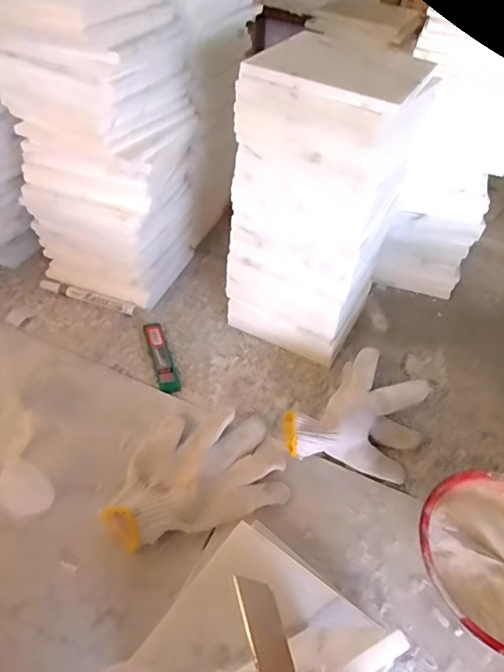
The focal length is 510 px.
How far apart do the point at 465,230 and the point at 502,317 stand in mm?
151

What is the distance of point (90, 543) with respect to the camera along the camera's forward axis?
0.46 m

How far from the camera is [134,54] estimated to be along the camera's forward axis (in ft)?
1.75

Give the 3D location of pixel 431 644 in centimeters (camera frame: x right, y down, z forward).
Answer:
(15.4, 26.5, 43.9)

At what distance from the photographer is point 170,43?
58.8 cm

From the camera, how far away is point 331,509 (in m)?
0.52

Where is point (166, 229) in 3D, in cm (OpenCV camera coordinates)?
(-11.6, -14.5, 69.5)

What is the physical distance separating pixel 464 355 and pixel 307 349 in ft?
0.76

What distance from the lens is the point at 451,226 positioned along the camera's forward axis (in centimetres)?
72.9

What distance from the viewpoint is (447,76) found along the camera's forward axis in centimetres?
59.3

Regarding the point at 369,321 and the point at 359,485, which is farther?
the point at 369,321

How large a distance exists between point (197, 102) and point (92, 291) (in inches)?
11.34

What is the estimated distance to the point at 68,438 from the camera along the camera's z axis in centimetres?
54.7

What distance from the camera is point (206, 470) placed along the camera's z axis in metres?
0.52

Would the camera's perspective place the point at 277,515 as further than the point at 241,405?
No

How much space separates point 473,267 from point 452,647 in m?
0.60

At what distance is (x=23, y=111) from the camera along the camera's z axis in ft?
1.88

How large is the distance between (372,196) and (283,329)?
22.7cm

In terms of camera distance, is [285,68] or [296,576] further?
[285,68]

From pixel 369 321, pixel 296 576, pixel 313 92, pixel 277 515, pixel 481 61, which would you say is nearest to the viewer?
pixel 296 576

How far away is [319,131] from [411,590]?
0.43 m

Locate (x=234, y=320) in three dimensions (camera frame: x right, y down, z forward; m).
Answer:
(-0.024, -0.021, 0.700)

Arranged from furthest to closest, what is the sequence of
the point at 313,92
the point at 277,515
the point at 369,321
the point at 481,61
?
the point at 369,321 → the point at 481,61 → the point at 277,515 → the point at 313,92
